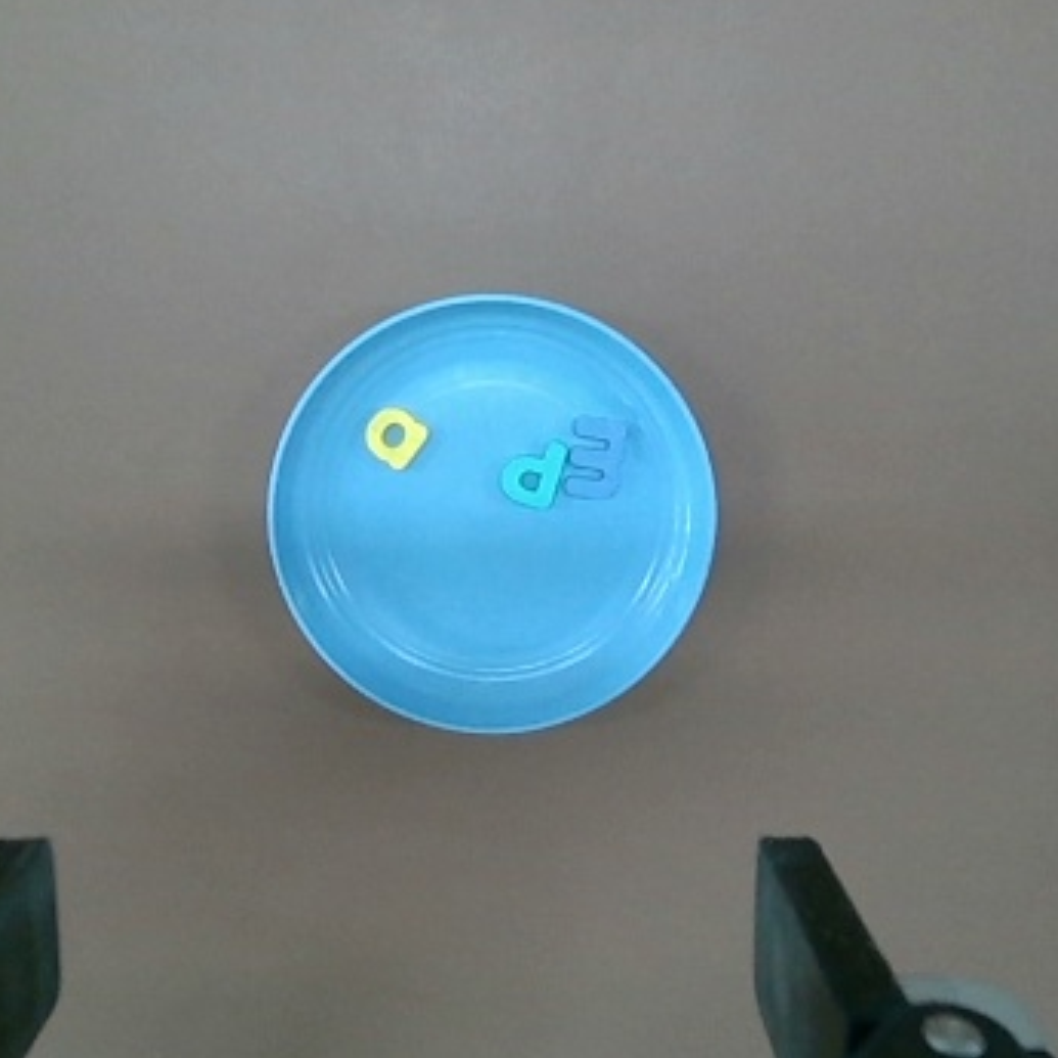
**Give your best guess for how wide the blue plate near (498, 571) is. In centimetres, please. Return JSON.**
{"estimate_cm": 19.7}

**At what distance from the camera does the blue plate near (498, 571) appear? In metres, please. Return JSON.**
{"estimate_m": 0.548}

